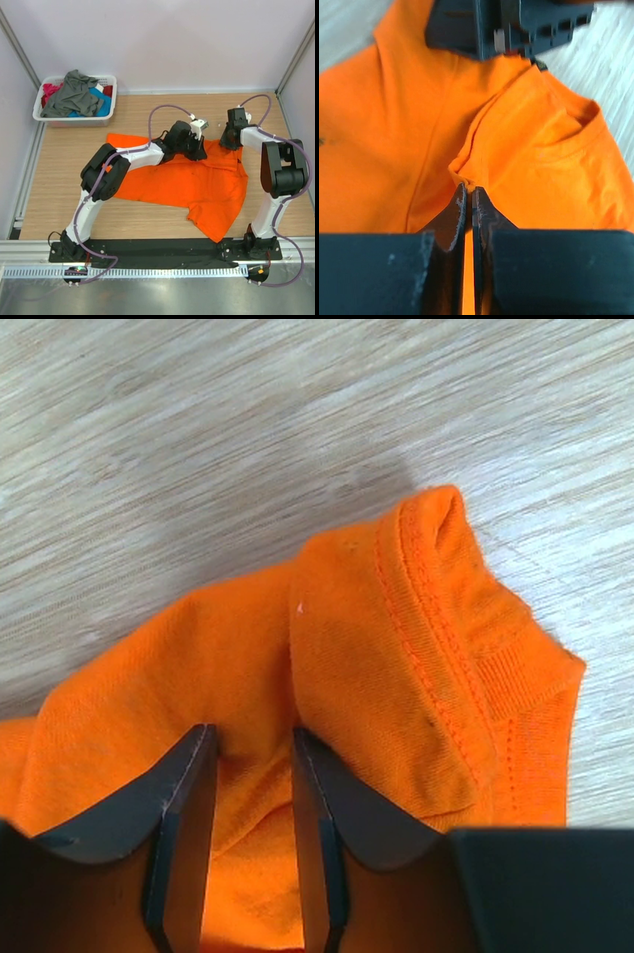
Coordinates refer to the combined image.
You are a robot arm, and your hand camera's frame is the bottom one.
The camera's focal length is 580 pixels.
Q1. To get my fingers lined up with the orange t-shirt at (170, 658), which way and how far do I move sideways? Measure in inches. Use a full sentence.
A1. Relative to the jaws, the side-to-side position of the orange t-shirt at (170, 658) is 0.7 in left.

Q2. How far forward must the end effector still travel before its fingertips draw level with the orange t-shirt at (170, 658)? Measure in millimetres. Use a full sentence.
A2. The gripper's remaining advance to be level with the orange t-shirt at (170, 658) is 9 mm.

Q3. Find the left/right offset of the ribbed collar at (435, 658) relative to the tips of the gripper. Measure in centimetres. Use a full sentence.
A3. I need to move sideways to line up with the ribbed collar at (435, 658), and the move is 3.5 cm right.

